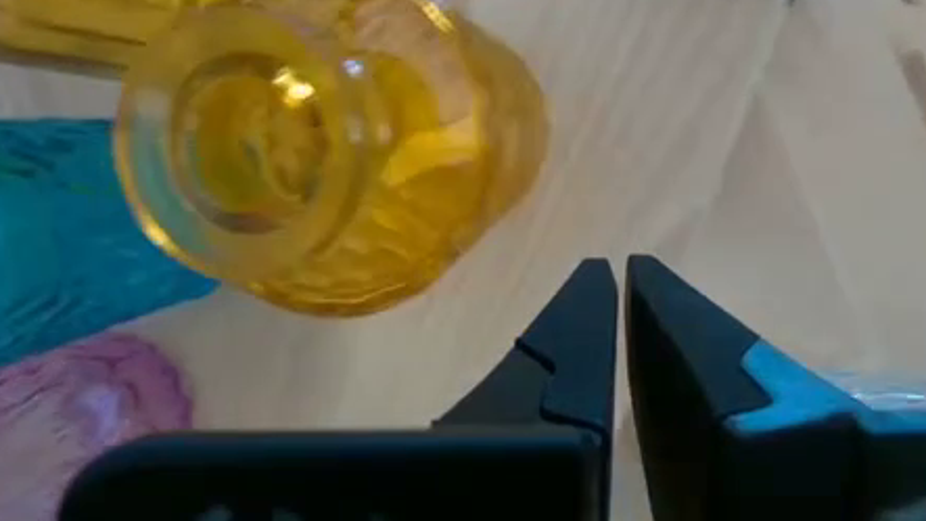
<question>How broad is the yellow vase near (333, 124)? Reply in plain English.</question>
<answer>About 6.7 cm across.</answer>
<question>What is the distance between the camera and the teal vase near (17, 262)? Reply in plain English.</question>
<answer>I'd say 15.1 cm.</answer>
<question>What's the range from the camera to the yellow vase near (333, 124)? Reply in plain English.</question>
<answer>Approximately 11.0 cm.</answer>
